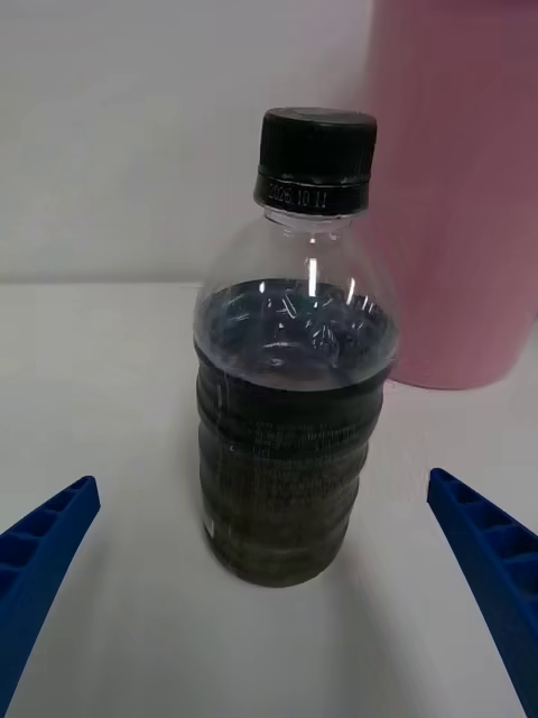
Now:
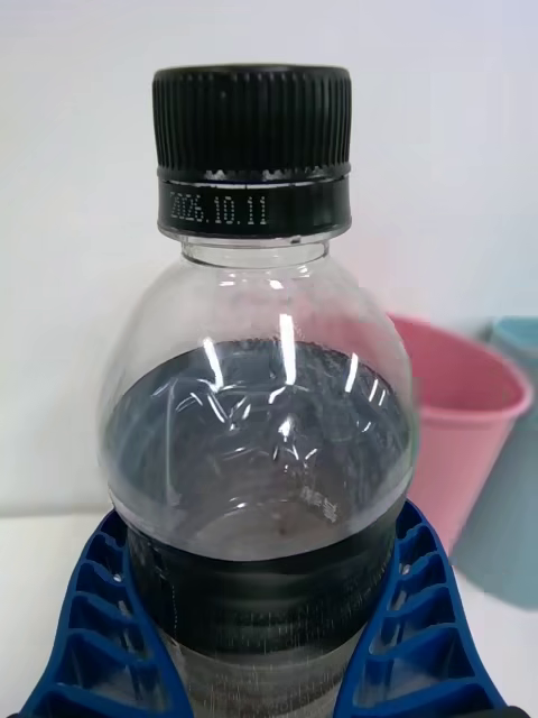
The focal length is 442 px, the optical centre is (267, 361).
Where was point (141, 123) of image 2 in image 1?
out of view
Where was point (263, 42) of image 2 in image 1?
out of view
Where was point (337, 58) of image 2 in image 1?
out of view
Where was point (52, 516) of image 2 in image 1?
[149, 282]
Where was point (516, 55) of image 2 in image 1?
out of view
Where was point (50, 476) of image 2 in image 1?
[145, 237]
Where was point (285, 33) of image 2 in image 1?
out of view
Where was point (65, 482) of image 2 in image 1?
[159, 245]
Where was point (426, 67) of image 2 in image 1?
out of view
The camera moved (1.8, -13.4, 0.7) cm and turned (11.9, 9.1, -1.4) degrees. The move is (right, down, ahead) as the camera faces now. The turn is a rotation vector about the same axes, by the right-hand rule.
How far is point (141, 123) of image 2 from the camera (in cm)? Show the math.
In image 1: out of view, so can't triangulate
Depth: about 29.3 cm
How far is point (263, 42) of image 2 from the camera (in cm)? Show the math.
In image 1: out of view, so can't triangulate
Depth: about 29.0 cm
